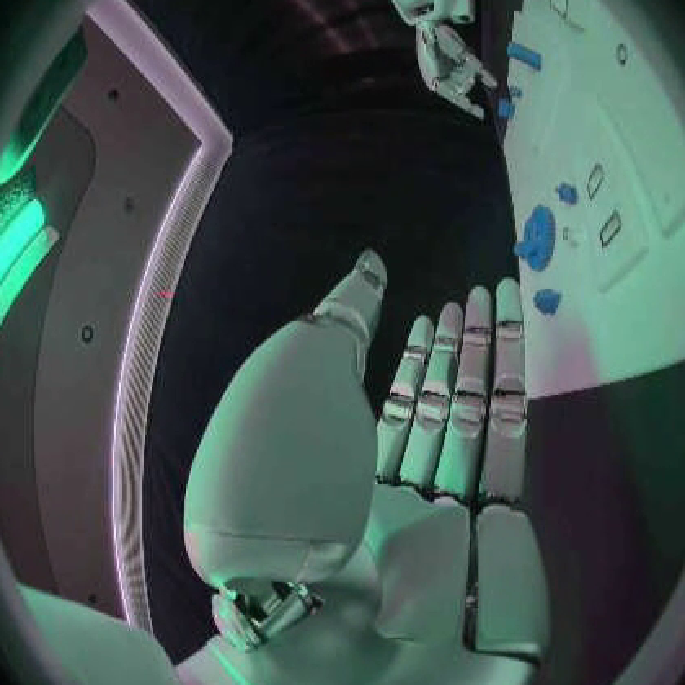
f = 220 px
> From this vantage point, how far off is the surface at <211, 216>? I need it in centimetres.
125.1
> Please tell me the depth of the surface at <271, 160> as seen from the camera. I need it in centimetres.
118.2
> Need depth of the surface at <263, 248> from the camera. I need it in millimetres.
975
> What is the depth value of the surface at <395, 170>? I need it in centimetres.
86.1
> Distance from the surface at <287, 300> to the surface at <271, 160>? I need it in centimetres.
88.2
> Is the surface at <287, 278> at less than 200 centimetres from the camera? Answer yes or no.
Yes.
